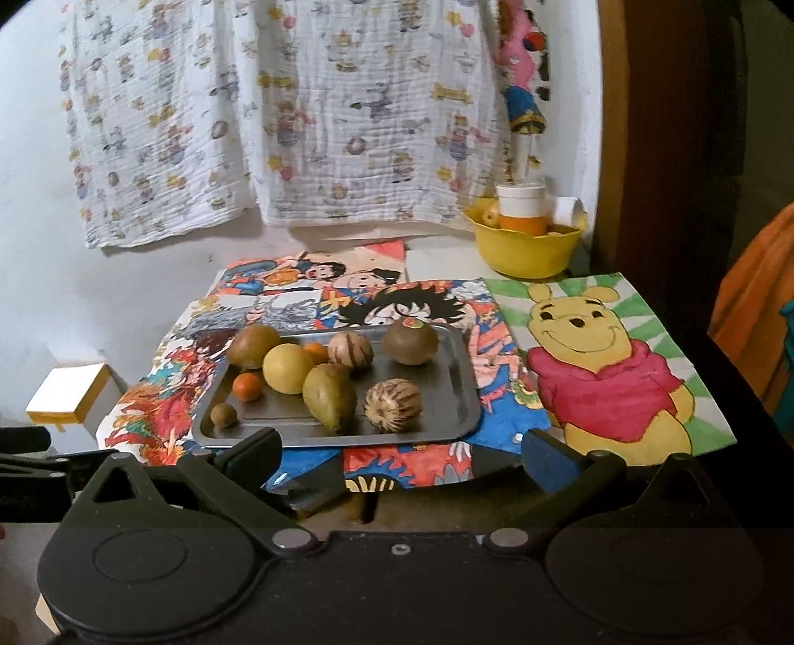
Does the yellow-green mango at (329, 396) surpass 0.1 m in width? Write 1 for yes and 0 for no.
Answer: 0
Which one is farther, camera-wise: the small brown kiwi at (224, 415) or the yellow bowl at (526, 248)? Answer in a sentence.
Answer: Between the small brown kiwi at (224, 415) and the yellow bowl at (526, 248), the more distant from the lens is the yellow bowl.
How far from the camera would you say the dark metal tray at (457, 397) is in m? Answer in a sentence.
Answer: From where the picture was taken, the dark metal tray at (457, 397) is about 0.383 m away.
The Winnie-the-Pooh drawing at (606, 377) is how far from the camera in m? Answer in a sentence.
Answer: Relative to the camera, the Winnie-the-Pooh drawing at (606, 377) sits at a depth of 0.391 m.
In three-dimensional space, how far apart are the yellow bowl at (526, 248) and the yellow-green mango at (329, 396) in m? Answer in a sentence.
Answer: The direct distance between the yellow bowl at (526, 248) and the yellow-green mango at (329, 396) works out to 0.372 m.
